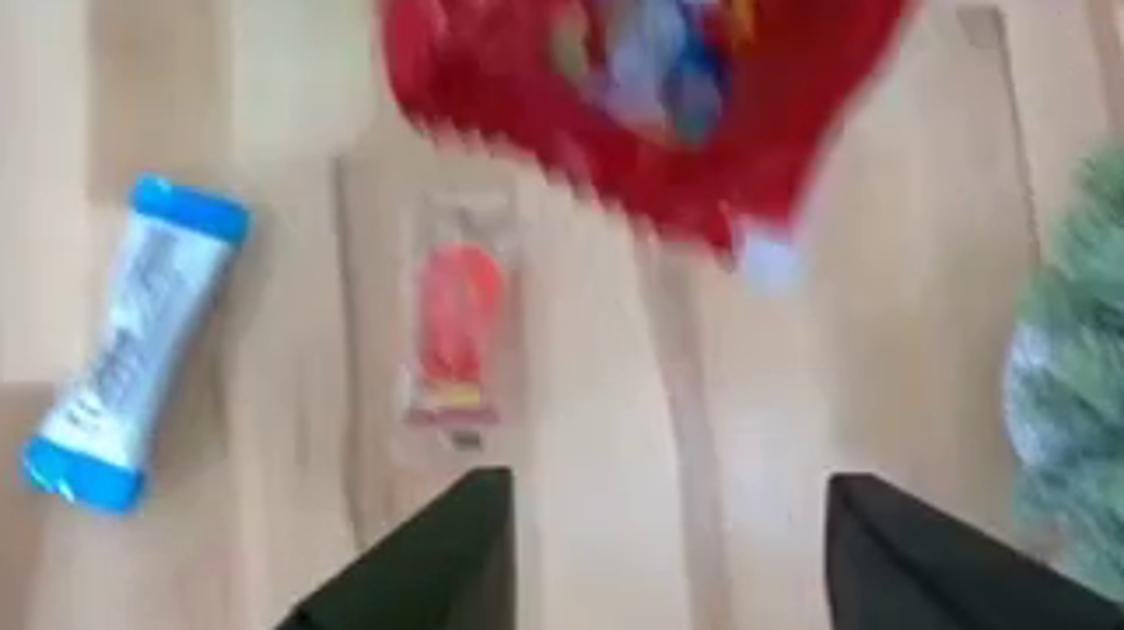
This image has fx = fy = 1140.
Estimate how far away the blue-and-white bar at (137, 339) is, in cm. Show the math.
Physical size ~ 9.6 cm
Edge pixels: (71, 502), (199, 191)
Size in the image = sqrt((199 - 71)**2 + (502 - 191)**2) = 336 px
Distance from the camera = focal length * physical size / size in the image = 1140 * 9.6 / 336 = 32.6 cm
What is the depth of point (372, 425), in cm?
34.2
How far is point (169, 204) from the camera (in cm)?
33.4
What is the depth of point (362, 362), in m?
0.34
